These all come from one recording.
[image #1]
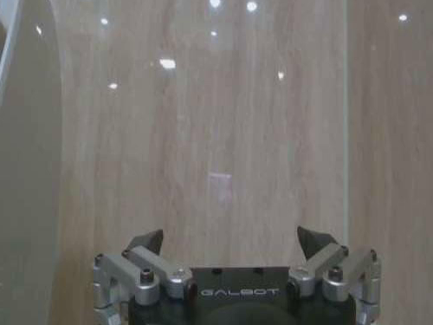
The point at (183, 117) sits 56.3 centimeters from the camera.
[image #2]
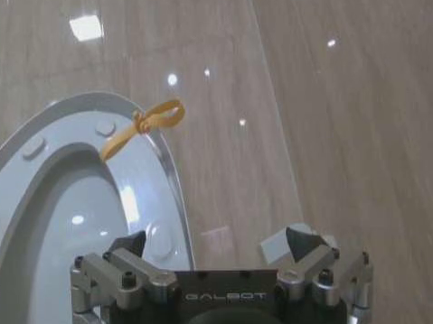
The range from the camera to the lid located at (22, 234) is 47.3 centimeters.
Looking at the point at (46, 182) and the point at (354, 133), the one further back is the point at (46, 182).
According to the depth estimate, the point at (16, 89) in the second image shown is 74.2 centimeters from the camera.
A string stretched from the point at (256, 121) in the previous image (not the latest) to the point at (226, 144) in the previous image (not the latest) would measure 7.1 centimeters.
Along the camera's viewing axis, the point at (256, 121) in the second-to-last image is 56.7 centimeters out.
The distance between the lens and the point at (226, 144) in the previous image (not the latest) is 56.0 centimeters.
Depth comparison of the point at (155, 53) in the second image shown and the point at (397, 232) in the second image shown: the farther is the point at (155, 53) in the second image shown.
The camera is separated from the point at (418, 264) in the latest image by 34.5 centimeters.
